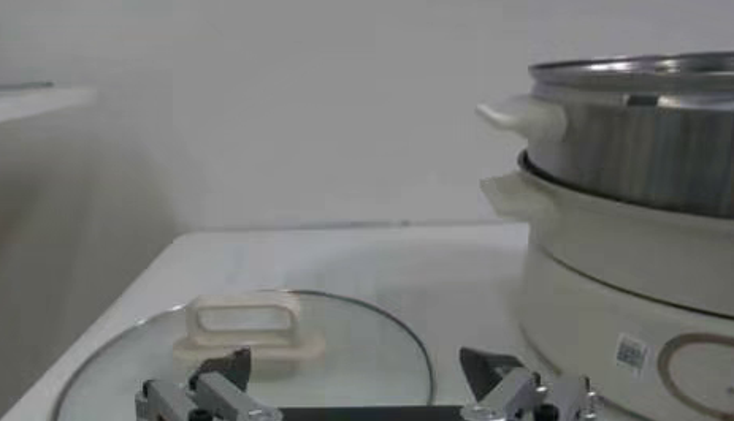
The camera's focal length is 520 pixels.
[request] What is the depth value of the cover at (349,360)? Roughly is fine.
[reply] Roughly 16 in.
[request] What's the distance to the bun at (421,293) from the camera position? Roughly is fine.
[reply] Bun not visible.
